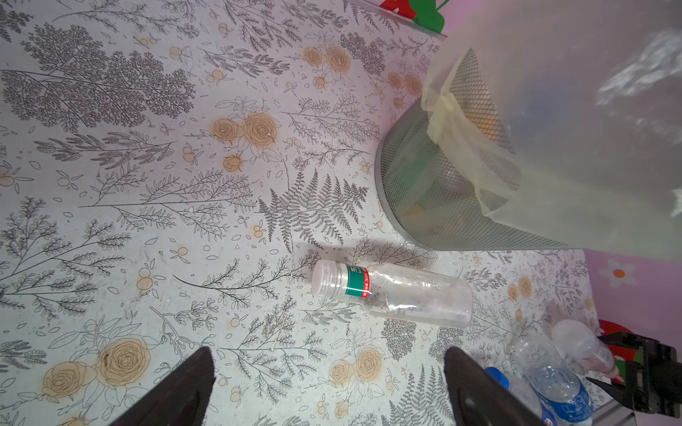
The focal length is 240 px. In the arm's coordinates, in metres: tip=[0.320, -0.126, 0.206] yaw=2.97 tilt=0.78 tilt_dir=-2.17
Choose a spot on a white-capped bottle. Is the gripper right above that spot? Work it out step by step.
White-capped bottle: at (399, 291)
Spot straight below the gripper: (268, 306)
Error right in the image: about 0.131 m
Error up in the image: about 0.015 m
Image right, in the arm's axes = (cos(yaw), sin(yaw)) = (cos(2.97), sin(2.97)) = (-0.985, 0.171)
Image up, in the arm's axes = (-sin(yaw), cos(yaw)) = (-0.171, -0.985)
Move = error right * image right + error up * image up = 0.131 * (-0.985, 0.171) + 0.015 * (-0.171, -0.985) = (-0.132, 0.008) m
New position = tip + move = (0.320, -0.126) + (-0.132, 0.008) = (0.188, -0.118) m
Distance to move = sqrt((-0.132)^2 + 0.008^2) = 0.132 m
Lined up (within 0.02 m)? 0.132 >= 0.02, so no
